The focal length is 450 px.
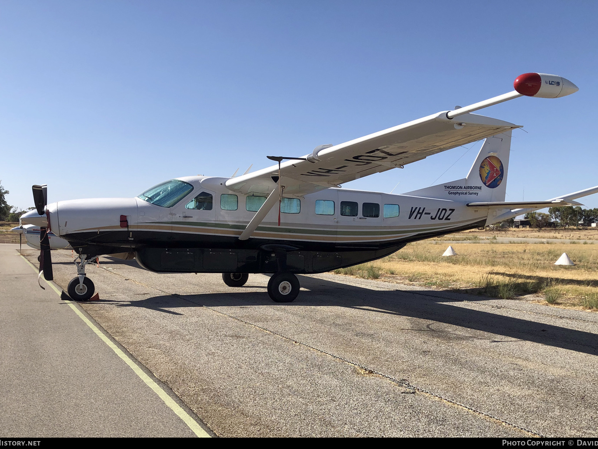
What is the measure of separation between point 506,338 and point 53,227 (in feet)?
31.2

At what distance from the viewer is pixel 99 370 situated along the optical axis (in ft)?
17.2

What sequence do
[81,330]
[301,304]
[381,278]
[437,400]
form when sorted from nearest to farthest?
[437,400] < [81,330] < [301,304] < [381,278]

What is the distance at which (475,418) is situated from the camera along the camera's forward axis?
4.06 m

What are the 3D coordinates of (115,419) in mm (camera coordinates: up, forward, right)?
(-1682, 3909, -1590)

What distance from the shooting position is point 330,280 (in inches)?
649

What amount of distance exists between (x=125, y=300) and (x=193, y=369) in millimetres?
5931

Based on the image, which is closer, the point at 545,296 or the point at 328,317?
the point at 328,317

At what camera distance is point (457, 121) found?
6.52 m

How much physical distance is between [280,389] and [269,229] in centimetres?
727

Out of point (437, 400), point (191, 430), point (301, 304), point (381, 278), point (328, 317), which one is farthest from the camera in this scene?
point (381, 278)

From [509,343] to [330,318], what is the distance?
10.8ft

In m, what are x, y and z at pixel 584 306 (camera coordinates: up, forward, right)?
(-1.98, 10.60, 6.86)

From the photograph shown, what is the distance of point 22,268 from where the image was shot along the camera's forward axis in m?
18.1

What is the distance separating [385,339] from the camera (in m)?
7.12

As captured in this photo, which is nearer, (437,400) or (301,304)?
(437,400)

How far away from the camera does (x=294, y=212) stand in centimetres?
1216

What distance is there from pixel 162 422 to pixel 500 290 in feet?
36.6

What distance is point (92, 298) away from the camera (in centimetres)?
1054

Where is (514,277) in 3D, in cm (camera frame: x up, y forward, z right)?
(-187, 1569, 762)

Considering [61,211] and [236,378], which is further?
[61,211]

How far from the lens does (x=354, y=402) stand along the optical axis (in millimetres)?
4431

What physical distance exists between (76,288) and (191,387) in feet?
22.4
